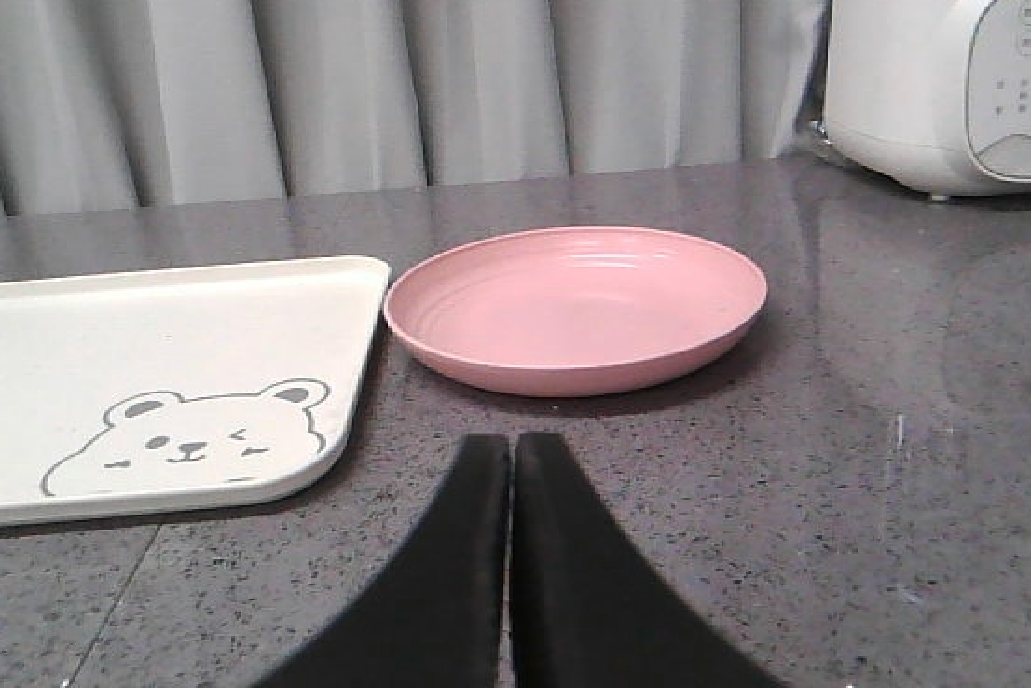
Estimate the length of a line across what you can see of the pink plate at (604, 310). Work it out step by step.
Actual span: about 18.6 cm
Opposite edges: (387, 318), (761, 305)
Span in the image = sqrt((761 - 387)^2 + (318 - 305)^2) = 374 px
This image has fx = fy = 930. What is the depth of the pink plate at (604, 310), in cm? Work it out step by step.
Depth = focal length * actual span / span in the image = 930 * 18.6 / 374 = 46.3 cm
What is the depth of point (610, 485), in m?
0.361
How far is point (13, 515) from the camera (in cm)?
35.8
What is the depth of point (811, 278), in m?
0.548
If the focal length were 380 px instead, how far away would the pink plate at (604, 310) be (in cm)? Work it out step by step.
Depth = focal length * actual span / span in the image = 380 * 18.6 / 374 = 18.9 cm
